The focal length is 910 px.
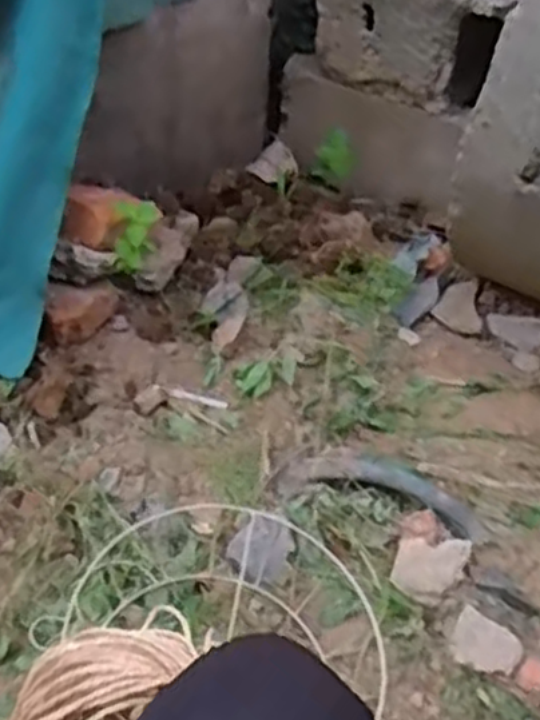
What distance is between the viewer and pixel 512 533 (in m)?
1.09

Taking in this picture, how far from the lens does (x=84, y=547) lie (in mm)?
994

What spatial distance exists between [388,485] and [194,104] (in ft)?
2.27

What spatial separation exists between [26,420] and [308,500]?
1.172 ft

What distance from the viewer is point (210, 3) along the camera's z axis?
1.35 m

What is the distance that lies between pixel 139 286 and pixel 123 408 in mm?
214

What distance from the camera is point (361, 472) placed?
1.06m

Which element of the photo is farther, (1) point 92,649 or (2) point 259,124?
(2) point 259,124

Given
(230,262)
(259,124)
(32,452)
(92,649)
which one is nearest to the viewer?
(92,649)

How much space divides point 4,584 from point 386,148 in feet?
3.06

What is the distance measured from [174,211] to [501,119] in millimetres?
554

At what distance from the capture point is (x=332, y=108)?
59.86 inches

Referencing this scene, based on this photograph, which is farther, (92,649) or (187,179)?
(187,179)

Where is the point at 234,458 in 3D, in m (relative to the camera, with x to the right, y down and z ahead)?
(-0.045, 0.121, 1.122)

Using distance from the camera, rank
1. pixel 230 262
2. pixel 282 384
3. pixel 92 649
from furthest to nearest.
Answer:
pixel 230 262 → pixel 282 384 → pixel 92 649

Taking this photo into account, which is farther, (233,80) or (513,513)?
(233,80)

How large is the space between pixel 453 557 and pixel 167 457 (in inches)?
13.74

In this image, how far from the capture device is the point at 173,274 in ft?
4.53

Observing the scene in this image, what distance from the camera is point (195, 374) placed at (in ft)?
4.10

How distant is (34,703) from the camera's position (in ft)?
2.23

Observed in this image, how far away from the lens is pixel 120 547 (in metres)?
0.98

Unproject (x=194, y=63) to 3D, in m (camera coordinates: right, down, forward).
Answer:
(-0.116, -0.449, 1.374)

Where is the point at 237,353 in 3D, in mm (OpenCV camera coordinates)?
(-47, -9, 1269)
